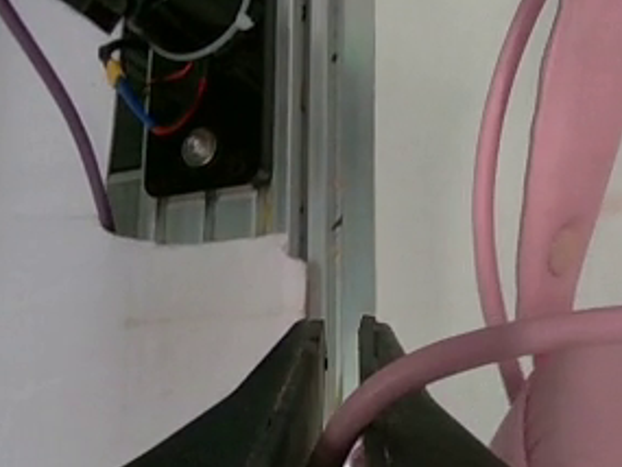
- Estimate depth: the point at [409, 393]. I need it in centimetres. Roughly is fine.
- ~11cm
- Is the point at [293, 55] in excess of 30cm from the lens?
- yes
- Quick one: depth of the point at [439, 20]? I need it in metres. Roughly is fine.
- ~0.40m
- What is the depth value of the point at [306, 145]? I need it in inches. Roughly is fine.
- ~17in
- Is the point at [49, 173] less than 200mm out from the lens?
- no
